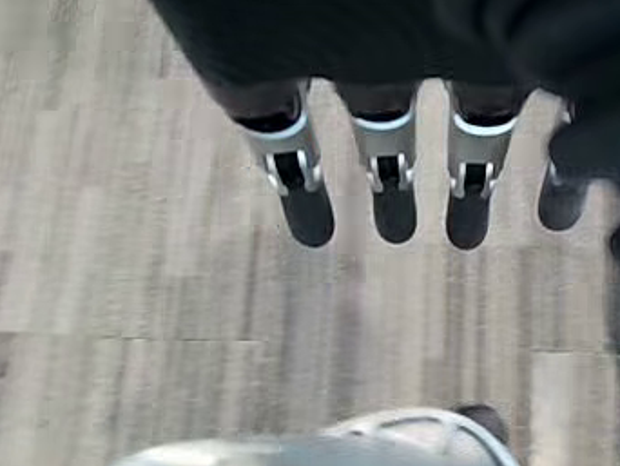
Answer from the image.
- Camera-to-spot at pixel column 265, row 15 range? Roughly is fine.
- 8 centimetres
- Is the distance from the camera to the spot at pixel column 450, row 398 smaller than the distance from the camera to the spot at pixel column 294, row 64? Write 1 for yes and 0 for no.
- 0
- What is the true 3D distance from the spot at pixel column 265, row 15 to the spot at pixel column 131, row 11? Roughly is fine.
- 73 centimetres
